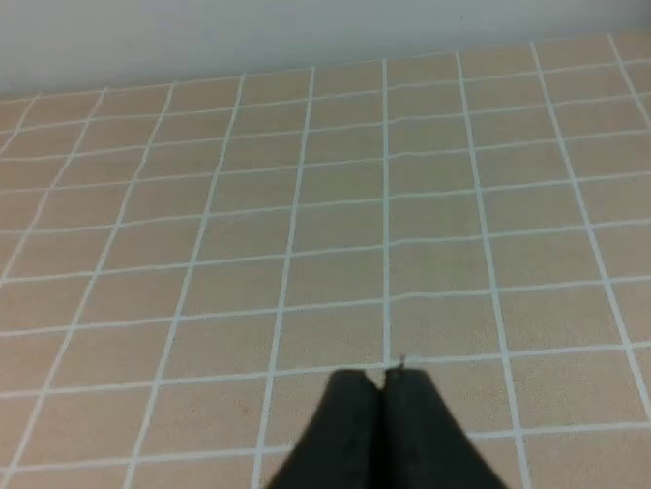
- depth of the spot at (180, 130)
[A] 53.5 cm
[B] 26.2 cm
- A
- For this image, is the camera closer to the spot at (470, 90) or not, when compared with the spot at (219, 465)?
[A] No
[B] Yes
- A
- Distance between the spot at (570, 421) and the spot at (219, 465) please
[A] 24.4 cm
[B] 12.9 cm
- B
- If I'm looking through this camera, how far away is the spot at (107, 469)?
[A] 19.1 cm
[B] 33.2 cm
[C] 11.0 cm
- B
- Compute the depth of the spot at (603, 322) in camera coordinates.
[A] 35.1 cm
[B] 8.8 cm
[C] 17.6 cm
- A
